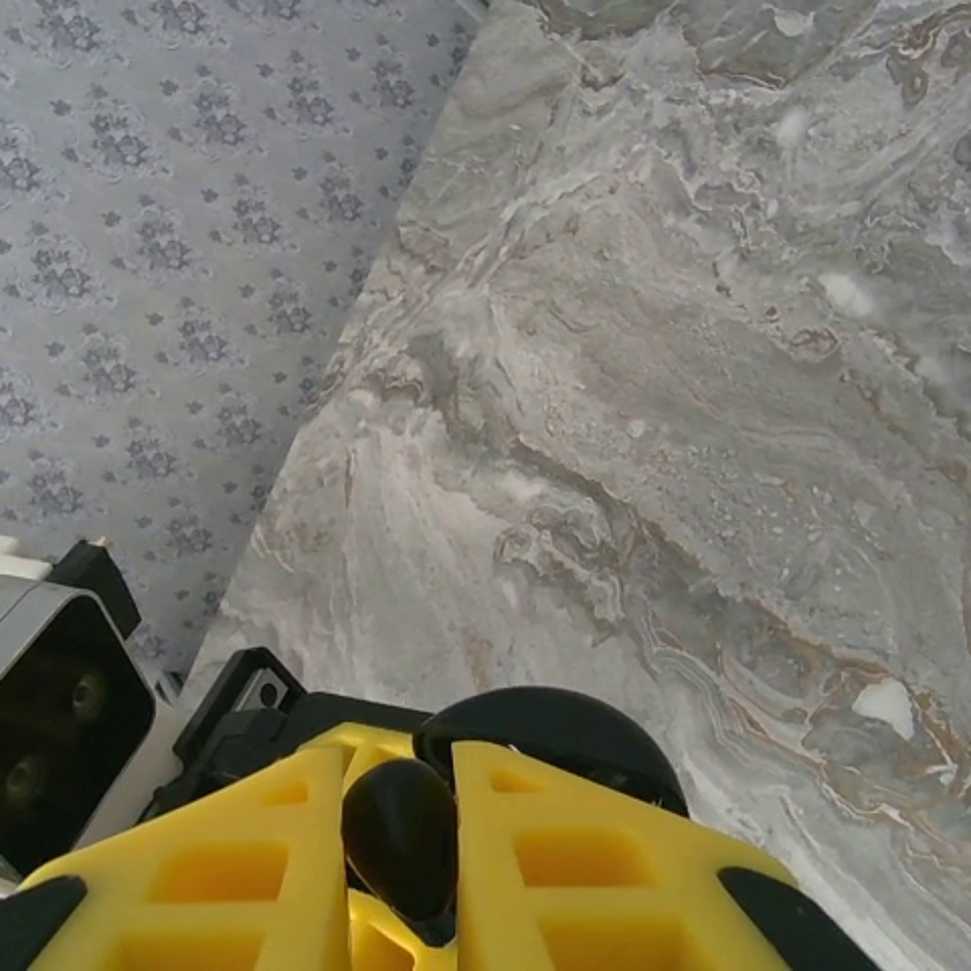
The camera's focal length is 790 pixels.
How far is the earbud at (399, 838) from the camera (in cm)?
9.1
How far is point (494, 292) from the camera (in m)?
0.554
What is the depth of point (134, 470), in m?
0.711
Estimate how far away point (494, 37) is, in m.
0.672
